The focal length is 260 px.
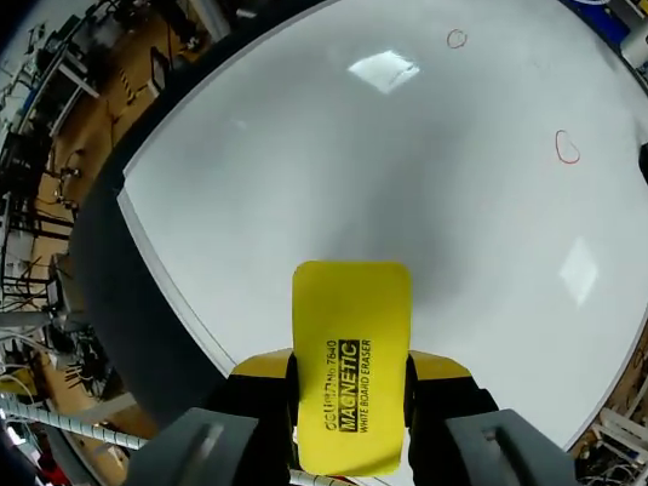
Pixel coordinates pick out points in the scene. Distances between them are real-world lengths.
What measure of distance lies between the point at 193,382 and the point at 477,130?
0.324 m

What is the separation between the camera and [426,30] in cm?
18.6

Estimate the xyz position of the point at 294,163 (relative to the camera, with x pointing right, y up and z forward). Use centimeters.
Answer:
(-2.3, 6.0, 18.5)

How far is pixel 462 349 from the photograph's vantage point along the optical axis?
151 millimetres

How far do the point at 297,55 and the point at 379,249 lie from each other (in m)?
0.202

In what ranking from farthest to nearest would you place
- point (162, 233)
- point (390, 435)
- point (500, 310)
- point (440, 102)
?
1. point (162, 233)
2. point (440, 102)
3. point (500, 310)
4. point (390, 435)

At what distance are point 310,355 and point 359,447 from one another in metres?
0.045

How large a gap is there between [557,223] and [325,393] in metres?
0.218

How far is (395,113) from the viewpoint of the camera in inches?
7.02

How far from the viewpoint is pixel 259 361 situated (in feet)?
0.278

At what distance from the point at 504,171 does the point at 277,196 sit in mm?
179

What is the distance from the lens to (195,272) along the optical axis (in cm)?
18.8

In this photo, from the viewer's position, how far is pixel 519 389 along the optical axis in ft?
0.449

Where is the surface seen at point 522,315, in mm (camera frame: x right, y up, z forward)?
(150, -56, 145)

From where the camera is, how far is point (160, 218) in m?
0.200

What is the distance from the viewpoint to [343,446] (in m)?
0.078

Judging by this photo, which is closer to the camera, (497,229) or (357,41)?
(497,229)

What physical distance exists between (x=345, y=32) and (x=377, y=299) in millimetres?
262

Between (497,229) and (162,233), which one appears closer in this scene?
(497,229)

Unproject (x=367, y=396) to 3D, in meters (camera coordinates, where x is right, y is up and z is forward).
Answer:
(0.015, -0.058, 0.082)

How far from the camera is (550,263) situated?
14.5 cm

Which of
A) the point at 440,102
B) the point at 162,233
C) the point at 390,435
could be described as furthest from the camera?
the point at 162,233

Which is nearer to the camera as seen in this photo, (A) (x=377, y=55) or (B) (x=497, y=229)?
(B) (x=497, y=229)
